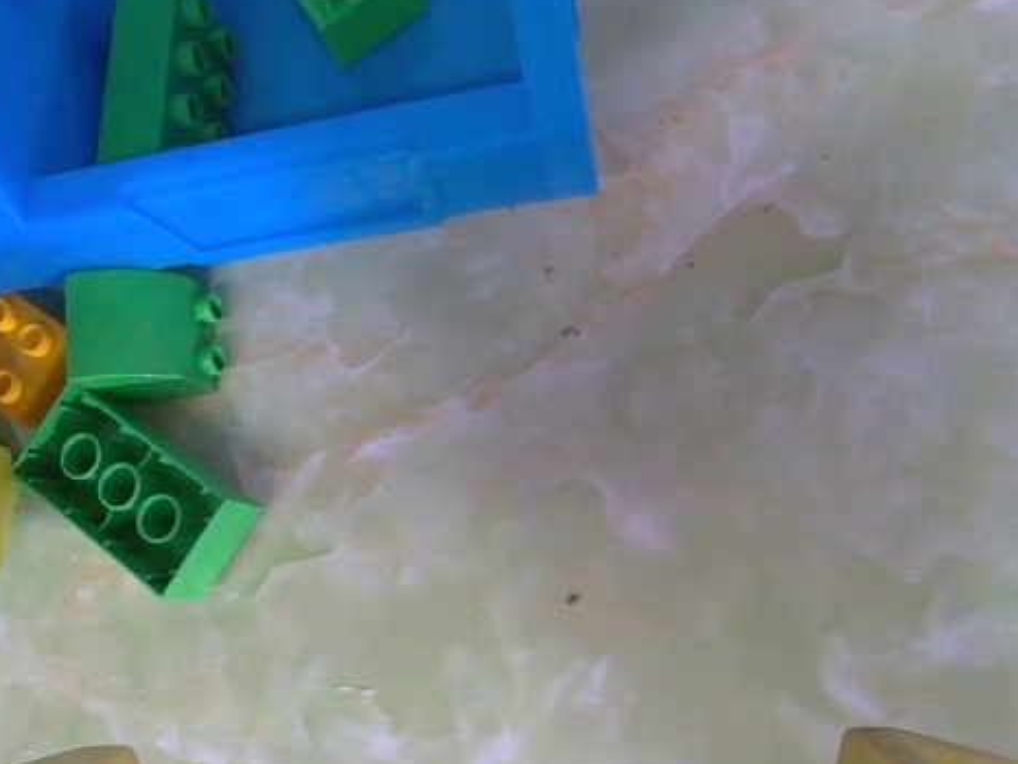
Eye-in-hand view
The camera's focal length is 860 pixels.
(1) Which horizontal direction in the camera image points from the green lego @ (167, 66) toward the orange brick @ (12, 362): right or left?
Solution: left
(2) Reading this image like a line of Arabic text, which would you reach first, the green lego @ (167, 66) or the orange brick @ (12, 362)?
Solution: the green lego
(3) Which is nearer to bumping into the top border of the picture: the green lego @ (167, 66) or the green brick @ (143, 325)?
Solution: the green lego
